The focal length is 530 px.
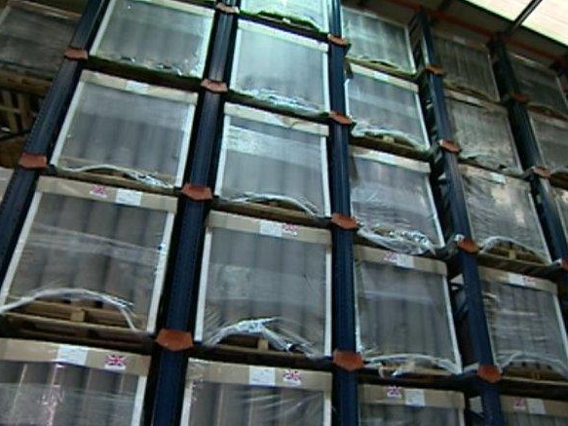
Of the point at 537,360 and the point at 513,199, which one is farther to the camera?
the point at 513,199

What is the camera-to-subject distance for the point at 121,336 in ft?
13.2

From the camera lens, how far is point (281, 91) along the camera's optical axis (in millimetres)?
5703

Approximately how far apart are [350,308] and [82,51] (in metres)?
3.53

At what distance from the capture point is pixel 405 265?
5141 millimetres

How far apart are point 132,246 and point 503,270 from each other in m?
4.01

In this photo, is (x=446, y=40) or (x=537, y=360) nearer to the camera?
(x=537, y=360)

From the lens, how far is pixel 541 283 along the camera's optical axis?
18.3 feet

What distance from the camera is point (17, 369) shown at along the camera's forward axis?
3.51 metres

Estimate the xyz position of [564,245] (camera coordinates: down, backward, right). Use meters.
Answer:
(0.36, -5.99, 3.17)

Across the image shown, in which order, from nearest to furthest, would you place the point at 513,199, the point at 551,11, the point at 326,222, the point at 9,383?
the point at 9,383 < the point at 326,222 < the point at 513,199 < the point at 551,11

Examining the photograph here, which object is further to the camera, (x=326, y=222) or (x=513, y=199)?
(x=513, y=199)

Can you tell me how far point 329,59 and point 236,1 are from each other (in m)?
1.37

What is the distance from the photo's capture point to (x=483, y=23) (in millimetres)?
9585

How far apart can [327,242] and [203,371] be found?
5.33 ft

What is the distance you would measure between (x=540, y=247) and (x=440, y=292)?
5.16 ft

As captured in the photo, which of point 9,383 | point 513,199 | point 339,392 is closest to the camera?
point 9,383

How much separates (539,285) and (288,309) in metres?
2.92

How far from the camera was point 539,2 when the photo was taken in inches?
358

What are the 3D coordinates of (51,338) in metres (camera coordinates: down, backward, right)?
(0.97, -4.12, -1.80)

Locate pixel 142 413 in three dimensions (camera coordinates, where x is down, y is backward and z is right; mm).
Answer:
(1368, -3648, -964)

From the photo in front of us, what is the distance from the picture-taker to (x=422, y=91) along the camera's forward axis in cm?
713

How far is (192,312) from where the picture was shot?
418cm
